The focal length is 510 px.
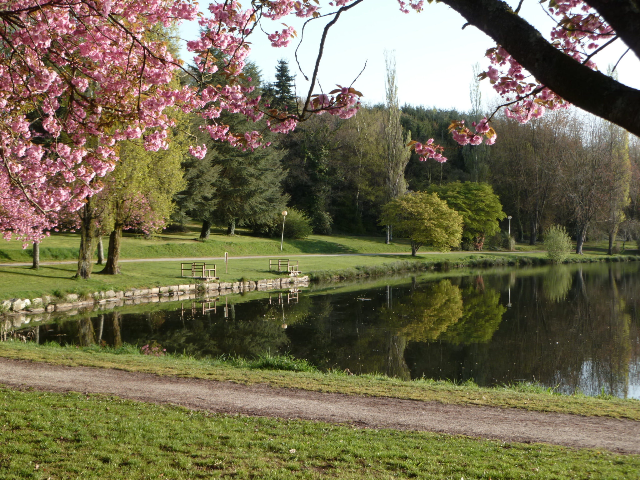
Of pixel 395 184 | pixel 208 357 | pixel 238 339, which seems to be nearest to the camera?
pixel 208 357

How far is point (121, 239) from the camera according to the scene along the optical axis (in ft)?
106

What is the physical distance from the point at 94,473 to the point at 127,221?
17.3m

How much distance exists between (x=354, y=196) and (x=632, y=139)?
35.2 metres

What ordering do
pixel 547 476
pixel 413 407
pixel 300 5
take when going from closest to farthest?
pixel 547 476, pixel 300 5, pixel 413 407

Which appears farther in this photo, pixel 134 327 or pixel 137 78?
pixel 134 327

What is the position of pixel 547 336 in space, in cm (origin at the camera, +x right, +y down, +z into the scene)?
(721, 304, 1622)

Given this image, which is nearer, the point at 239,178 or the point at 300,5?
the point at 300,5

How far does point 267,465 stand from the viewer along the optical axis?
4574 millimetres

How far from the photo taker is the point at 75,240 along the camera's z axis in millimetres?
29094

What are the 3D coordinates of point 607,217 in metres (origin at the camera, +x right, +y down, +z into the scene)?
(28.82, -2.27, 51.38)

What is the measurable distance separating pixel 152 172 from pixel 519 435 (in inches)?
710

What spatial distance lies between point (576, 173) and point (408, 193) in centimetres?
2030

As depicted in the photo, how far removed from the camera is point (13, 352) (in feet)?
31.7

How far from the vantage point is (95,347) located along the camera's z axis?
38.4ft

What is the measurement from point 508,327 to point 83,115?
14.4 meters

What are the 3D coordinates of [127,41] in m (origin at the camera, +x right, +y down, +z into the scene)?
(-2.49, -2.57, 6.65)

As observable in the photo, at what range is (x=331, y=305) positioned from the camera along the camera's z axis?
67.2 feet

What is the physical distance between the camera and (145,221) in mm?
20453

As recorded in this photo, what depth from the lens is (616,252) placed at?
53531 mm

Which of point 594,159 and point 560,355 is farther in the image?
point 594,159

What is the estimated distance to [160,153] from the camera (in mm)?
20891

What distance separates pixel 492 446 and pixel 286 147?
48.6 meters
